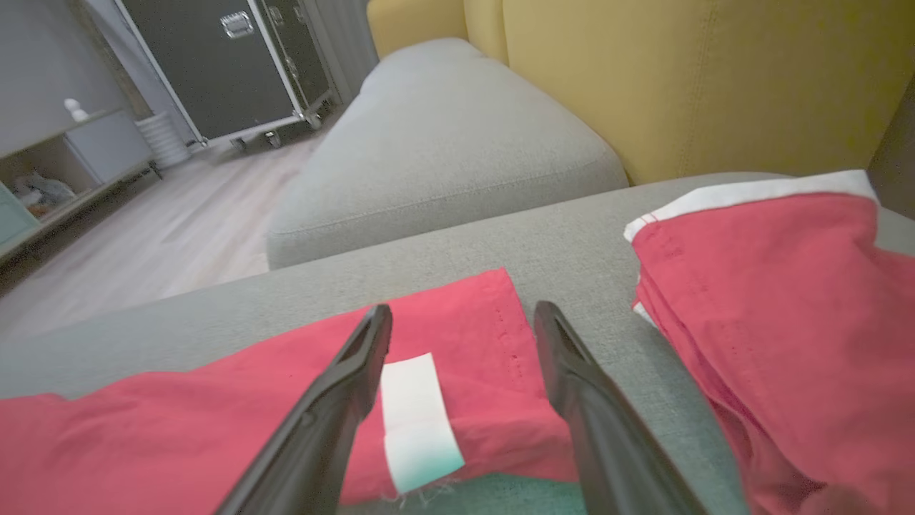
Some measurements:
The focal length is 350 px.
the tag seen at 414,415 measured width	2.6 centimetres.
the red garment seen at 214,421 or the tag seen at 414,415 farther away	The red garment.
